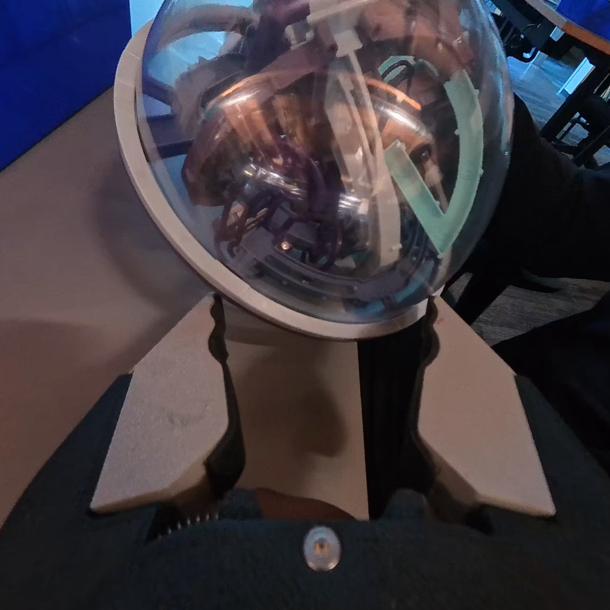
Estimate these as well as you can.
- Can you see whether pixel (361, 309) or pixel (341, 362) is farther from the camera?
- Pixel (341, 362) lies farther out.
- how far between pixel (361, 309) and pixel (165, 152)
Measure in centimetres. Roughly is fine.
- Approximately 8 centimetres.
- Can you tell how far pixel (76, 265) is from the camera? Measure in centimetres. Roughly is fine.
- It's 19 centimetres away.
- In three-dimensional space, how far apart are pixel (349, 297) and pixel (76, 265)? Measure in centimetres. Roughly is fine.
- Around 16 centimetres.
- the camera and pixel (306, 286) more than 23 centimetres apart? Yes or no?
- no
